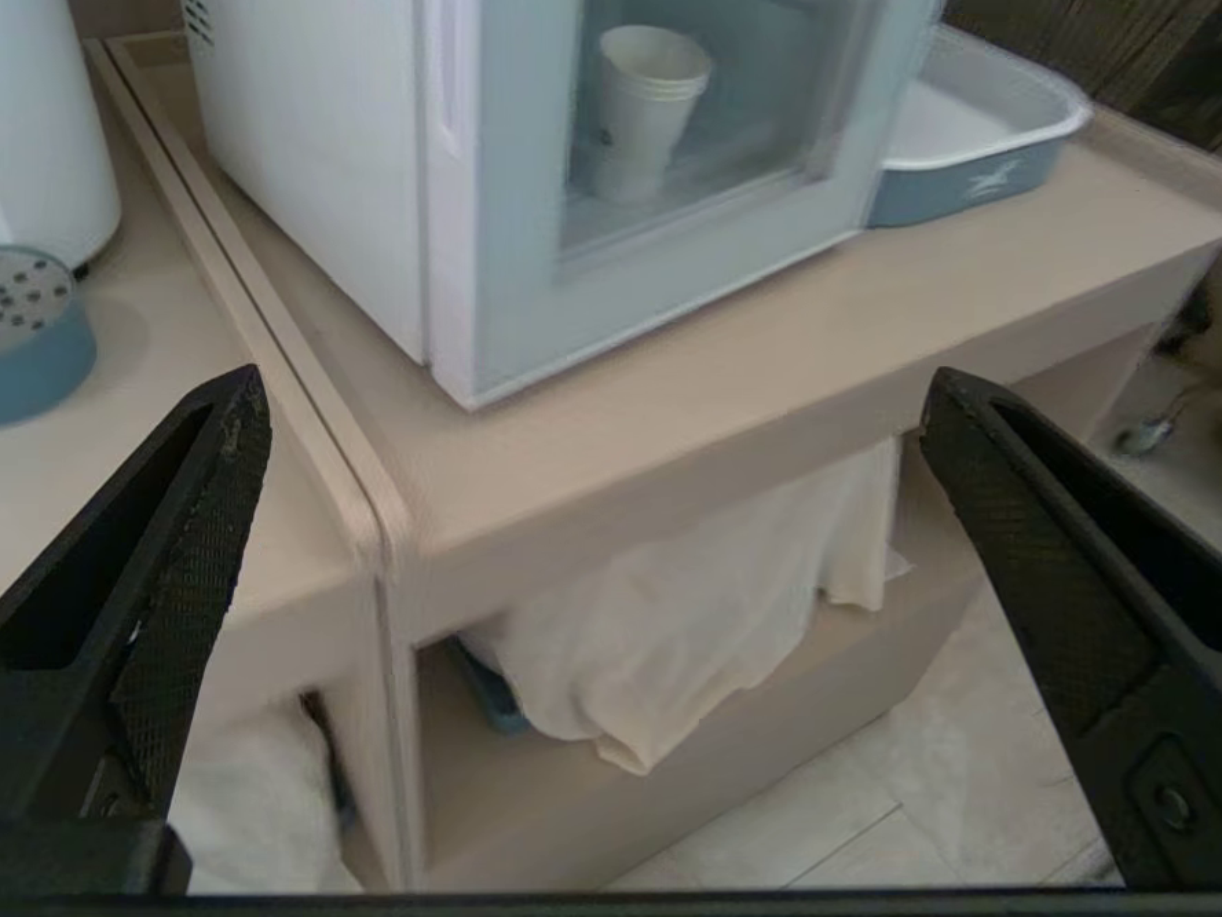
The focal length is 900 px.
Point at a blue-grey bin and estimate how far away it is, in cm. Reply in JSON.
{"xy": [991, 116], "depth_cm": 90.7}
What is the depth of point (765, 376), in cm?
59.6
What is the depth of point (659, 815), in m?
1.10
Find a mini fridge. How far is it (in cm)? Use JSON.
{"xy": [551, 116], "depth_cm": 43.6}
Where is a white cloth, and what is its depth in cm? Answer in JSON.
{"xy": [666, 632], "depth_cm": 90.1}
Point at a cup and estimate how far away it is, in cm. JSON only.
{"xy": [654, 61], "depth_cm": 59.1}
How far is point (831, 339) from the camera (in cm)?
63.2
